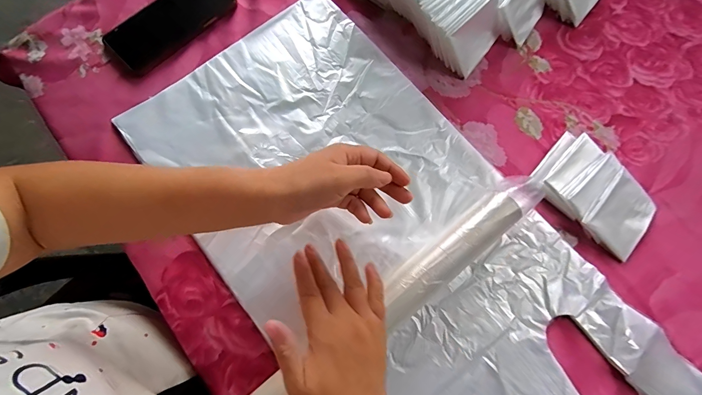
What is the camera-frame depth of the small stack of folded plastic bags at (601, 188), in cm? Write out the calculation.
Edges: (549, 151), (645, 233)
Real size across the line of sight ≈ 14.0 cm
Apparent size = sqrt((645 - 549)^2 + (233 - 151)^2) = 126 px
Focal length ≈ 340 px
Depth = focal length * real size / apparent size = 340 * 14.0 / 126 = 37.8 cm
